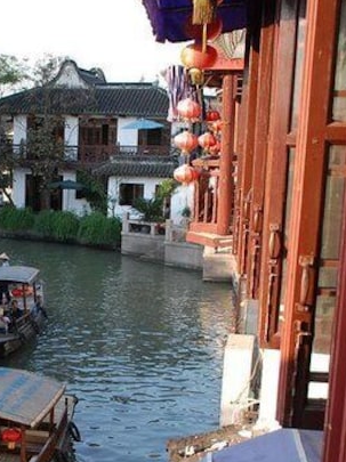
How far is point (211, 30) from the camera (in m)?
7.93
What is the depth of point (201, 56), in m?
7.38
